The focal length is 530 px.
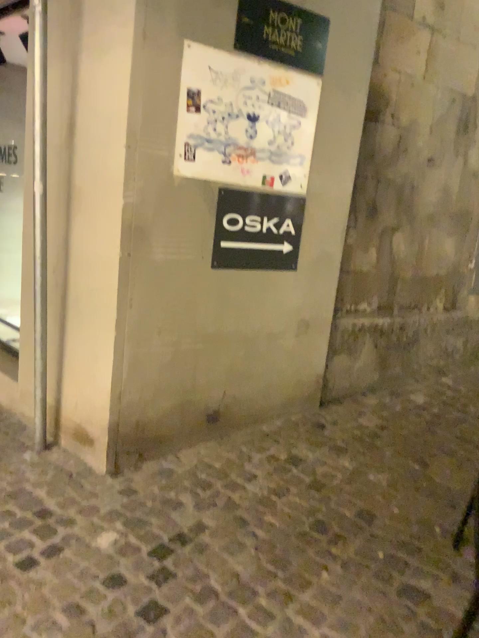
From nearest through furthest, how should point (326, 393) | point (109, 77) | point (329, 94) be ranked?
point (109, 77)
point (329, 94)
point (326, 393)

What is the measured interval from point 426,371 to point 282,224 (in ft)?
5.98

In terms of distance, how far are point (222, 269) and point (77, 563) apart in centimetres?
146

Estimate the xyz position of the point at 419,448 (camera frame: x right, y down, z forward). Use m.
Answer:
(0.99, 0.75, 2.88)

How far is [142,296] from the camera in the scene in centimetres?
246

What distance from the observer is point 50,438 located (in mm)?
2877

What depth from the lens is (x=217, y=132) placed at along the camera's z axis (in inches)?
98.0

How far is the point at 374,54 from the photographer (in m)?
2.99

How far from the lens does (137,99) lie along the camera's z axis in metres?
2.24

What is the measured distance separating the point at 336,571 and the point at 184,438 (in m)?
1.13

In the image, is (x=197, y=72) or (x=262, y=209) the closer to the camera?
(x=197, y=72)

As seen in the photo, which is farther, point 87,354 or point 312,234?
point 312,234

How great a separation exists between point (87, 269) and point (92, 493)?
3.40 ft

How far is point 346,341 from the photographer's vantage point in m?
3.43

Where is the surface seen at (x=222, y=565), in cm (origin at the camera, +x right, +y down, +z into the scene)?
(-6, 91, 190)

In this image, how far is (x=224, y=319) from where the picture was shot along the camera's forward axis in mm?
2762

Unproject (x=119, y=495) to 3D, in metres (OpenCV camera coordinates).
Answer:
(-0.53, 0.82, 2.35)

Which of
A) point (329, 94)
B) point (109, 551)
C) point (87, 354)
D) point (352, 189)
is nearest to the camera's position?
point (109, 551)

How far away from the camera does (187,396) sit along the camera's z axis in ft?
9.00

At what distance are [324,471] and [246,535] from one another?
0.67 m

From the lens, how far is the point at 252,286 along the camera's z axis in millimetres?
2805

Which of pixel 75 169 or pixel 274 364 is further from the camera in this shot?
pixel 274 364

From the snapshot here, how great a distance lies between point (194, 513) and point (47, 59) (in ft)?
6.86
